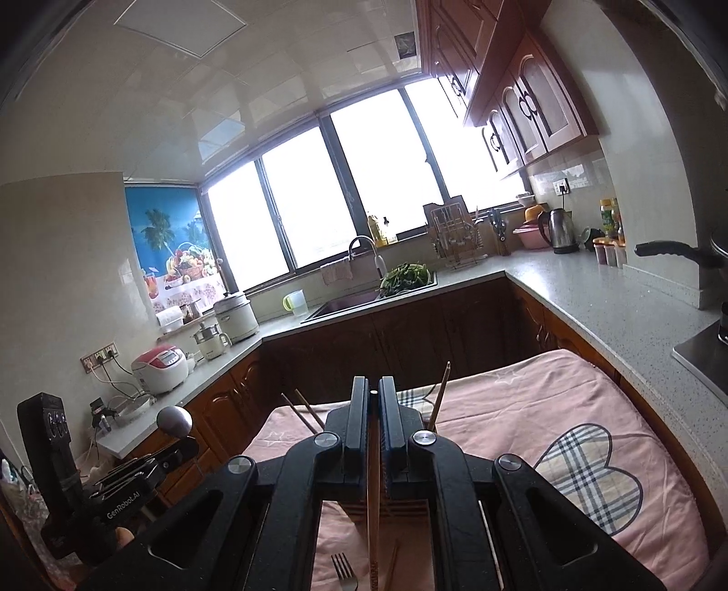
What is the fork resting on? The fork is lying on the pink cloth.
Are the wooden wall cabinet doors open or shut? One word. Shut
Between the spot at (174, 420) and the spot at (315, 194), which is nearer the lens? the spot at (174, 420)
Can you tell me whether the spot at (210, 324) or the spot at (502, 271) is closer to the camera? the spot at (502, 271)
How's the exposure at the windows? Overexposed, blown out to white
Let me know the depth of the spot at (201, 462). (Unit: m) about 0.96 m
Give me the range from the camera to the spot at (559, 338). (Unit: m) about 0.72 m
